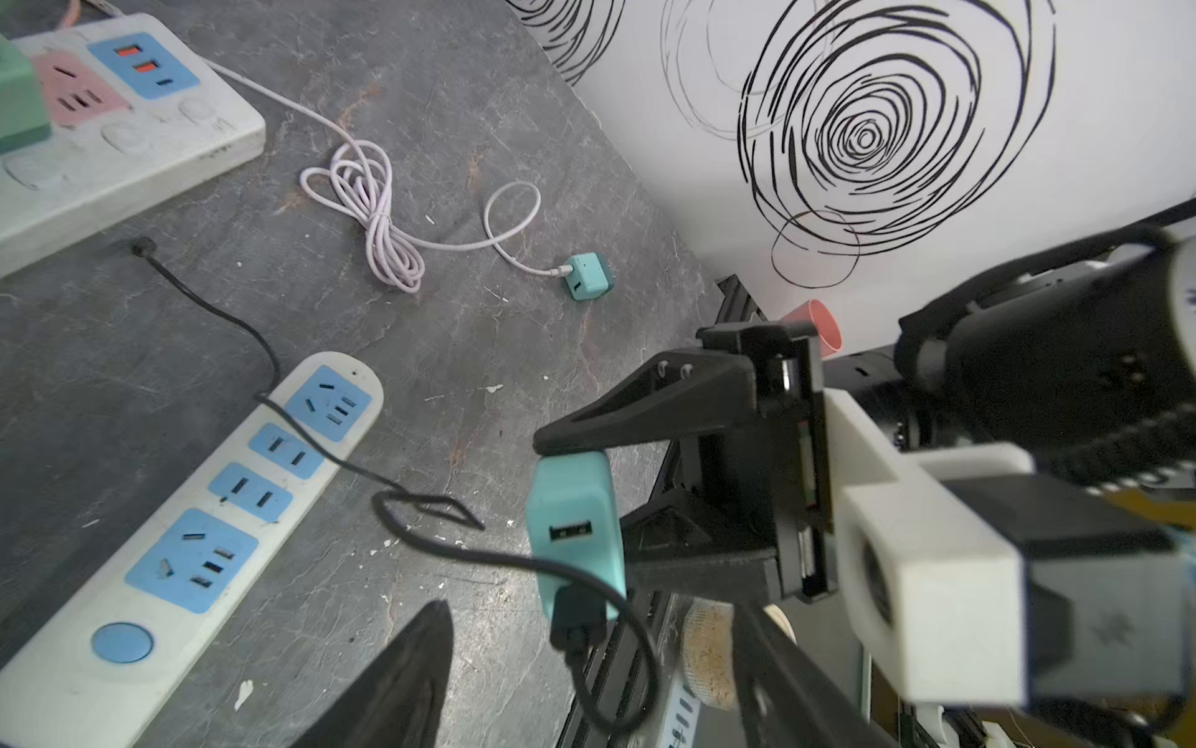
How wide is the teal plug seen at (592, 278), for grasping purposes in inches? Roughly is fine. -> roughly 2in
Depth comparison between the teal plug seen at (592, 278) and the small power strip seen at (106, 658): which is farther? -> the teal plug
